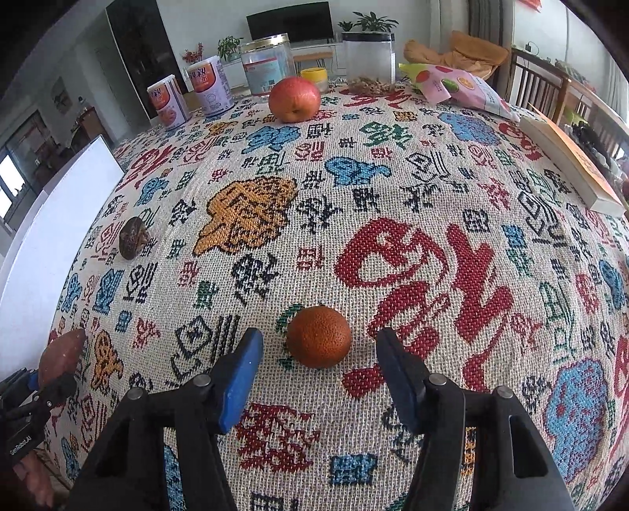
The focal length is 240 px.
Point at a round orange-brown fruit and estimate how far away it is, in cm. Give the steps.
Pixel: (319, 334)
Edge pixels: (286, 337), (351, 337)
Span in the image = 351 - 286 = 65 px
Physical span ≈ 3.2 cm
Depth = focal length × physical span / span in the image = 240 × 3.2 / 65 = 11.8 cm
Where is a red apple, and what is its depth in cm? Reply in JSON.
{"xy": [293, 98], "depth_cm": 23.5}
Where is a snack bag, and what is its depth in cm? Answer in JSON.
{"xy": [440, 84], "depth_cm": 24.8}
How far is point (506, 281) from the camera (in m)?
0.13
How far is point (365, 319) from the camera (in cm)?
13.4
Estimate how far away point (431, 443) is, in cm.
4.7
